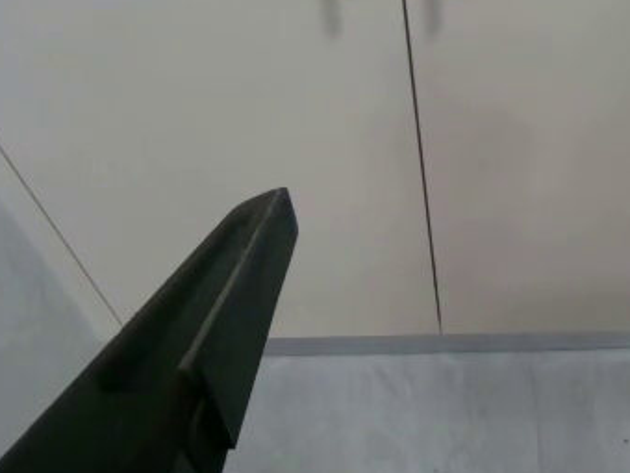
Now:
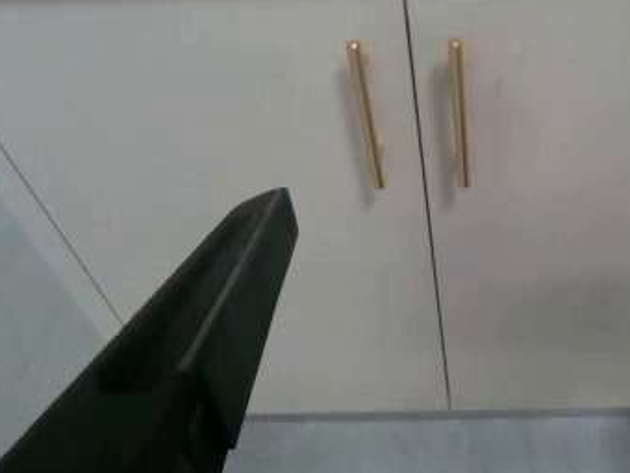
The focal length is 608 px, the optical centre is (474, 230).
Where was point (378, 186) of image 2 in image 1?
out of view
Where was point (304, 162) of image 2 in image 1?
out of view
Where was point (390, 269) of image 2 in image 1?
[363, 130]
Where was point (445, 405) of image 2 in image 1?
[435, 329]
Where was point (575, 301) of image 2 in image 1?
[589, 176]
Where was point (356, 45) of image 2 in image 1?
out of view
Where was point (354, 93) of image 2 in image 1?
out of view
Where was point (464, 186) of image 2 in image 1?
out of view
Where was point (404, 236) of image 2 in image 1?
[380, 78]
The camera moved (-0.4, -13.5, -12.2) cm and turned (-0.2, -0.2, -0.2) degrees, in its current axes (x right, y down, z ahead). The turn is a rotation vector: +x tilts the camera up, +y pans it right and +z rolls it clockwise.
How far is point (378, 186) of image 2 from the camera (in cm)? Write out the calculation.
Match in image 1: out of view, so can't triangulate
Depth by eye ≈ 56.5 cm
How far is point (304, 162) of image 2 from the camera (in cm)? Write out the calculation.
Match in image 1: out of view, so can't triangulate
Depth by eye ≈ 56.2 cm
